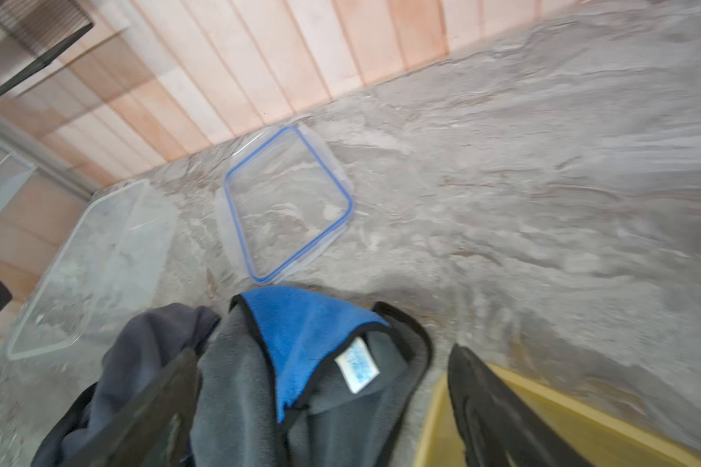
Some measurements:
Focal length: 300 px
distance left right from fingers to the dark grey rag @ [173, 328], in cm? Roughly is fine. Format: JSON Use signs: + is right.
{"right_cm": -16}
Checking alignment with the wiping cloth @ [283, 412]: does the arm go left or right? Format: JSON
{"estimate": "left"}
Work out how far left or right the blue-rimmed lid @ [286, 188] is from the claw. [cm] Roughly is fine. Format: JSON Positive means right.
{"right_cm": -6}
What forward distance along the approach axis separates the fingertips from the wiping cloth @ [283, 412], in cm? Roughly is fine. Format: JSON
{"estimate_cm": 8}
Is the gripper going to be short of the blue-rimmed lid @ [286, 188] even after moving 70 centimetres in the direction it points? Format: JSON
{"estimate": false}
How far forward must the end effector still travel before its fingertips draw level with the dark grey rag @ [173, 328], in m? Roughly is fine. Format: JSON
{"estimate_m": 0.16}
